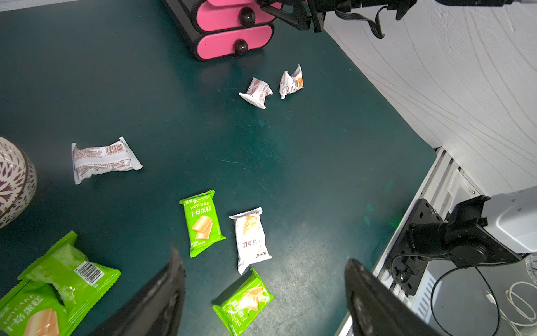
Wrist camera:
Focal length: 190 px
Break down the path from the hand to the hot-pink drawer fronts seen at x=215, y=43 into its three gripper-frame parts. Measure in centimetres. 9.6 centimeters left, then 11.6 centimeters up, then 35.6 centimeters forward
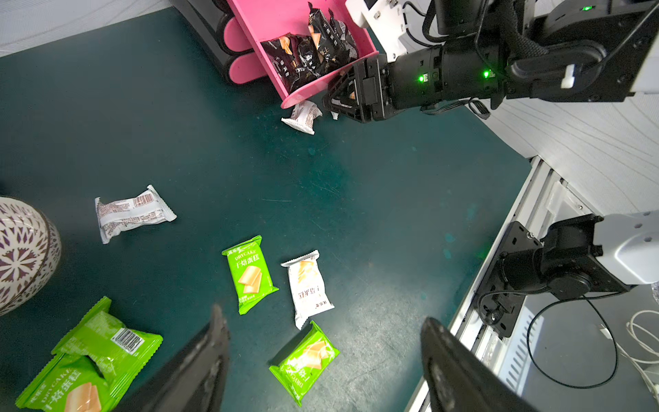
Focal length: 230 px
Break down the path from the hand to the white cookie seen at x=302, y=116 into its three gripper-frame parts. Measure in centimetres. 3.8 centimeters left, then 3.0 centimeters up, then 33.5 centimeters forward
